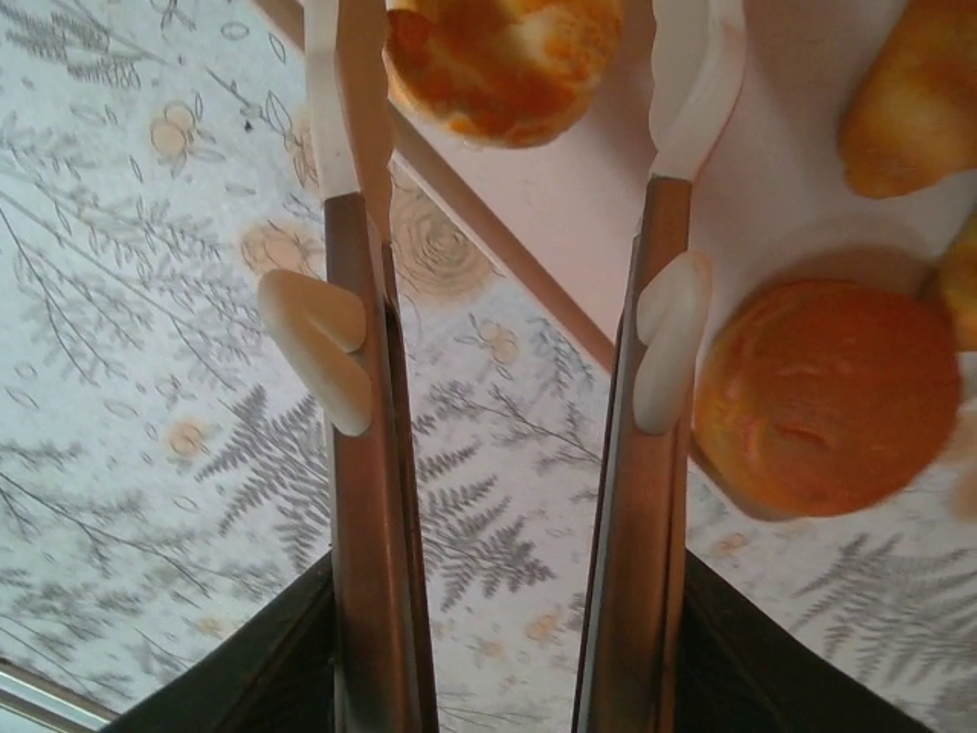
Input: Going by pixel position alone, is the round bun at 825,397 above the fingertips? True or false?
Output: true
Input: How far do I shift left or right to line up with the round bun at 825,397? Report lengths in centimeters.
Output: right 10.7 cm
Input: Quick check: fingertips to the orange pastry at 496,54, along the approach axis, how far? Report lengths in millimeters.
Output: around 88 mm
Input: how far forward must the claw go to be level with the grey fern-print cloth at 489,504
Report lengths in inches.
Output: around 5.0 in
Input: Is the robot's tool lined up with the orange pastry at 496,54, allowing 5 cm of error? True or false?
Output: false
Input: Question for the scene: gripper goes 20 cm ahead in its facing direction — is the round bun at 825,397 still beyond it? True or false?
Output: false
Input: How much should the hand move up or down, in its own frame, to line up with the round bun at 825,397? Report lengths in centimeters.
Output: down 2.2 cm
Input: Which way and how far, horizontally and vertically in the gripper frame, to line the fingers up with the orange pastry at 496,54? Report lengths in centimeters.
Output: left 0.1 cm, up 7.6 cm
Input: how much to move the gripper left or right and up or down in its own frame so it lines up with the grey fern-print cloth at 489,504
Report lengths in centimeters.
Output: left 0.3 cm, down 9.1 cm
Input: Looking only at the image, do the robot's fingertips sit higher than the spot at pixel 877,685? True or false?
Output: true
